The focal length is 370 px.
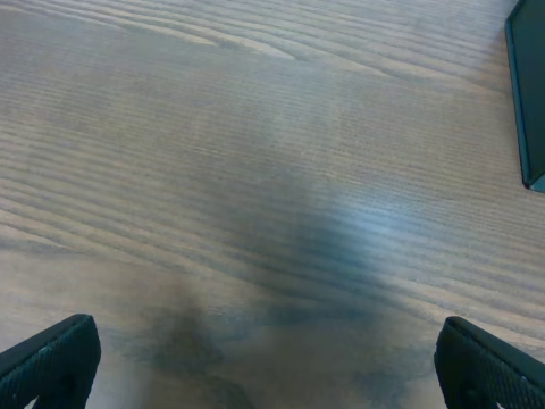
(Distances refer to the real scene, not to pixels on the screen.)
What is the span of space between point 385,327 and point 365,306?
14 mm

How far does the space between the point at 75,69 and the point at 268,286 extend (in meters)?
0.212

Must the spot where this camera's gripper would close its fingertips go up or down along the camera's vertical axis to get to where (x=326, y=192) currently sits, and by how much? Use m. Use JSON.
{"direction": "up", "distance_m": 0.041}

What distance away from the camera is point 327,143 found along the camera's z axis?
0.797 feet

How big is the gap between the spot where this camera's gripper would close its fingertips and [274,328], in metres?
0.090

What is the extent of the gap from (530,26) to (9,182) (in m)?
0.377

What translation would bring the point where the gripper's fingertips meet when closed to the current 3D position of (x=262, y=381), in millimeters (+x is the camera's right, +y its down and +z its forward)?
(-2, 47, 74)

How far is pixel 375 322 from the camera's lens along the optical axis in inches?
7.33

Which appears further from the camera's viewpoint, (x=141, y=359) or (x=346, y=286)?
(x=346, y=286)

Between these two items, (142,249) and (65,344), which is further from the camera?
(142,249)

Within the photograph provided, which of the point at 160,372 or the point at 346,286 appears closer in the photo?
the point at 160,372

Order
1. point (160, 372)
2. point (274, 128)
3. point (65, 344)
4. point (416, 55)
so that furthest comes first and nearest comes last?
1. point (416, 55)
2. point (274, 128)
3. point (160, 372)
4. point (65, 344)

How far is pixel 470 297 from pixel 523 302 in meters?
0.029

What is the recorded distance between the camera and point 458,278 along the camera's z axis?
0.201 metres

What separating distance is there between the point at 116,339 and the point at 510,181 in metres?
0.248

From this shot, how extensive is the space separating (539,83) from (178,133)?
0.796 feet

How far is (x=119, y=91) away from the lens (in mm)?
255

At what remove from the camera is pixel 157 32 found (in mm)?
290

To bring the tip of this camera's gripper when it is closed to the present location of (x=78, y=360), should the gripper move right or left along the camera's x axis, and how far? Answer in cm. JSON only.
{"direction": "left", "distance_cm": 4.3}

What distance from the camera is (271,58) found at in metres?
0.282

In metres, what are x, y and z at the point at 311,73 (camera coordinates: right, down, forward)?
(0.029, -0.098, 0.276)

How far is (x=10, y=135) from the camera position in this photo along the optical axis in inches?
9.05

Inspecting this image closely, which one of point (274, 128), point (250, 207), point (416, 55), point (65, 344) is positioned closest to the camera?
point (65, 344)

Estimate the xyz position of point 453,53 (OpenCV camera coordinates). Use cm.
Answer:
(14.6, -12.2, 29.9)

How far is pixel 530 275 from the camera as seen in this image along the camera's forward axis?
205mm

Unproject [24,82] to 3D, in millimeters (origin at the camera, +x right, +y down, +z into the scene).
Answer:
(-175, -86, 254)

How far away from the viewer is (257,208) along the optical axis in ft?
0.704
